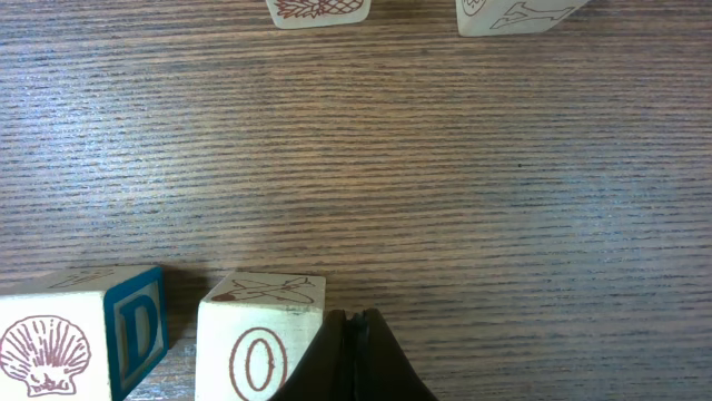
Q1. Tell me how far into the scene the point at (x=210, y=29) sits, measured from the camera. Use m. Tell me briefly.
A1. The distance between the lens and the point at (x=210, y=29) is 0.11 metres.

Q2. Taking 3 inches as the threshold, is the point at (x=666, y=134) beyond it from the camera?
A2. Yep.

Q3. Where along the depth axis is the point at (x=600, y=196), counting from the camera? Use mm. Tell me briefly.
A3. The camera is separated from the point at (x=600, y=196) by 121 millimetres.

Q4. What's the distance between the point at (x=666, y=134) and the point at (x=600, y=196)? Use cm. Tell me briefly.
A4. Between the point at (x=666, y=134) and the point at (x=600, y=196), the distance is 3 centimetres.

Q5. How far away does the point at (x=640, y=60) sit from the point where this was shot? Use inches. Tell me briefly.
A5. The point at (x=640, y=60) lies at roughly 5 inches from the camera.

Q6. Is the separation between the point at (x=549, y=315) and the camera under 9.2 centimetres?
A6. Nope.

